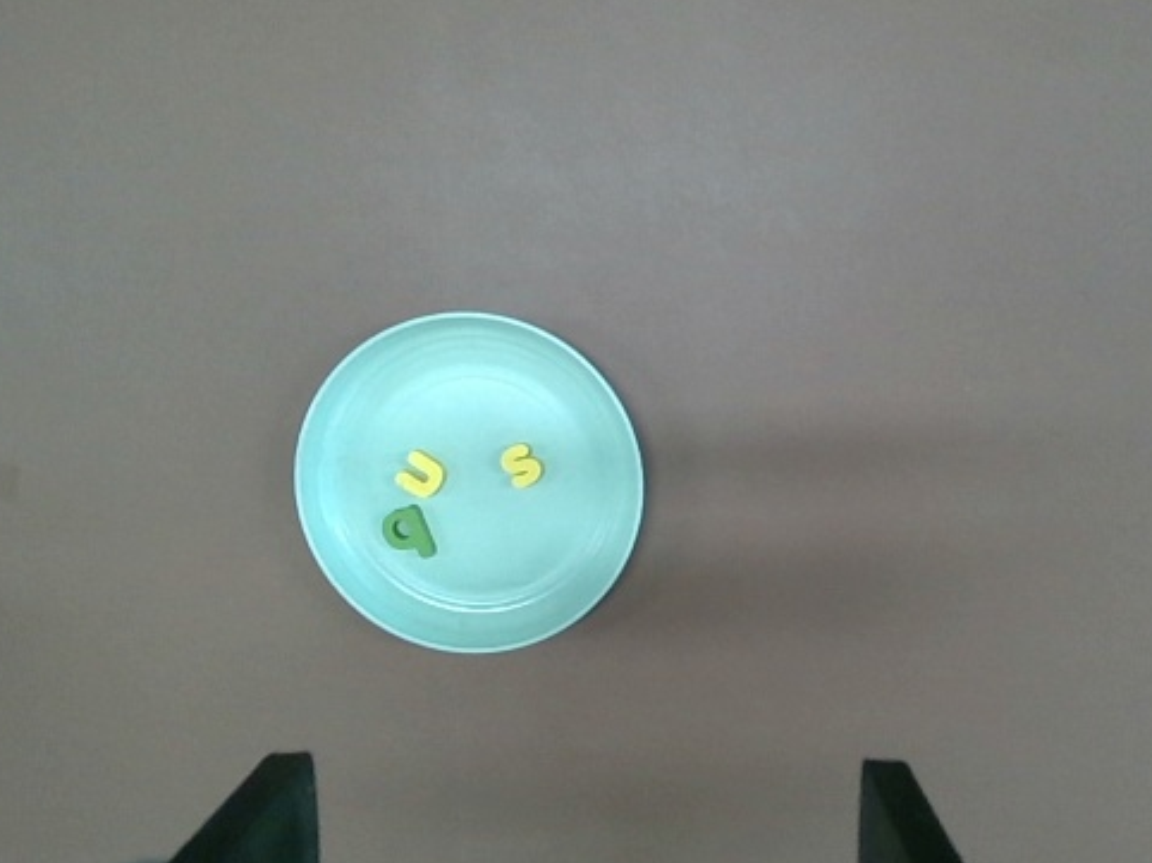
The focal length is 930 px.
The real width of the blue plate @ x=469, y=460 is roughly 7.8 in.
